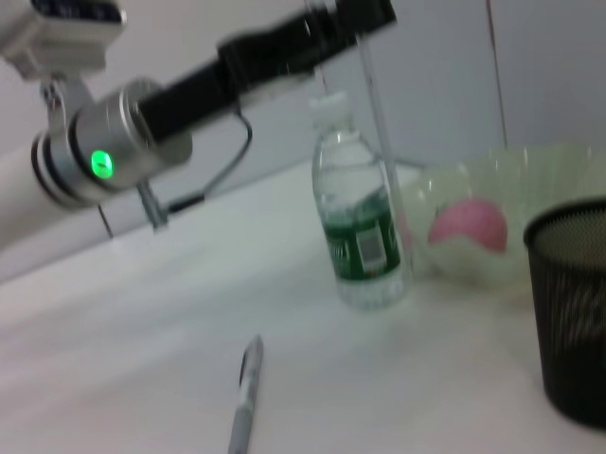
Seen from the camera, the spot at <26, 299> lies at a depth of 73 cm.
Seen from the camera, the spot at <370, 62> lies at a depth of 81 cm.
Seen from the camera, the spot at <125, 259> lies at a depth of 77 cm.
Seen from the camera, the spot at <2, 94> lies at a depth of 75 cm.
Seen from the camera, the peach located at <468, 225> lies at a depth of 47 cm.
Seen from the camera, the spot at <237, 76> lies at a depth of 34 cm.
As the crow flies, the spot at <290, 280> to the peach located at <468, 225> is 20 cm.
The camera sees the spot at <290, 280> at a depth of 59 cm.
